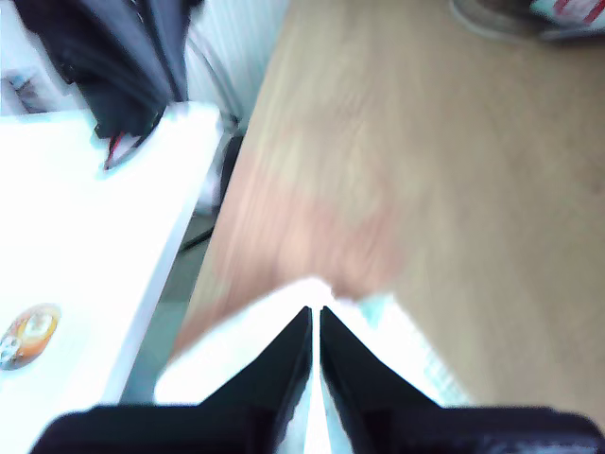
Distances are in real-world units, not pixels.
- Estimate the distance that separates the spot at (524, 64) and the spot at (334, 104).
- 18.4 cm
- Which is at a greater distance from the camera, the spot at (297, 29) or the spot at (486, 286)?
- the spot at (297, 29)
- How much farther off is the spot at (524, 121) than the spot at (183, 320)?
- 8.4 cm
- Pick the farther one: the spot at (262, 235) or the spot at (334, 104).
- the spot at (334, 104)
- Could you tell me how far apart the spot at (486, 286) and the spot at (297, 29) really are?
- 44.4 cm
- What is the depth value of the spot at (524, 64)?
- 40.9 cm
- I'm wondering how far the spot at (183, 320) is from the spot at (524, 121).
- 30.0 cm
